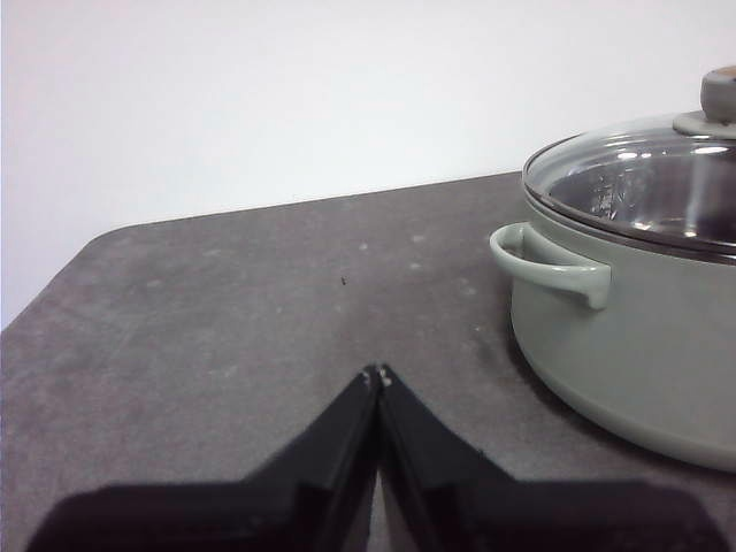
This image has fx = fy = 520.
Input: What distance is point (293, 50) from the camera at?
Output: around 69.9 cm
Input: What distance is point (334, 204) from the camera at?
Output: around 75.9 cm
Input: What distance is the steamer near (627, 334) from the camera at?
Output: around 26.4 cm
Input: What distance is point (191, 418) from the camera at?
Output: around 37.4 cm
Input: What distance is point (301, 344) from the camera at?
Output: around 44.3 cm
